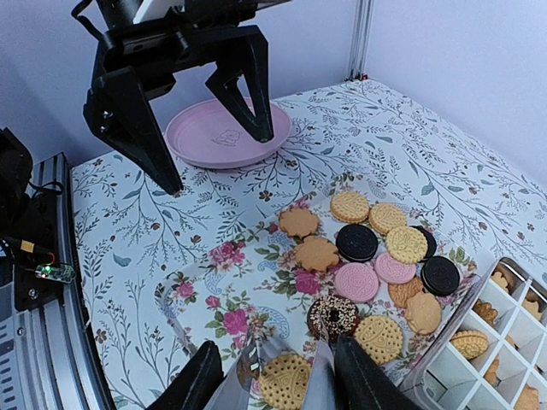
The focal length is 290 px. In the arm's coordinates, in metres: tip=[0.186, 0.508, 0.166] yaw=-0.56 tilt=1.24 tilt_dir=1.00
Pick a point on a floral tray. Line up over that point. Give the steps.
Floral tray: pixel (248, 282)
Where the gripper would land: (277, 400)
Gap right in the picture ≈ -0.026 m
Gap up in the picture ≈ 0.116 m
Picture right, in the arm's axes = (cos(yaw), sin(yaw)) = (cos(-0.56), sin(-0.56)) = (0.847, -0.531)
Picture up, in the arm's axes = (-sin(yaw), cos(yaw)) = (0.531, 0.847)
Move = gap right × picture right + gap up × picture up = -0.026 × (0.847, -0.531) + 0.116 × (0.531, 0.847) = (0.040, 0.112) m
New position = tip + move = (0.186, 0.508) + (0.040, 0.112) = (0.226, 0.620) m
Distance to move = √(0.040² + 0.112²) = 0.119 m
Lined up before the move (within 0.02 m)? 0.119 ≥ 0.02, so no
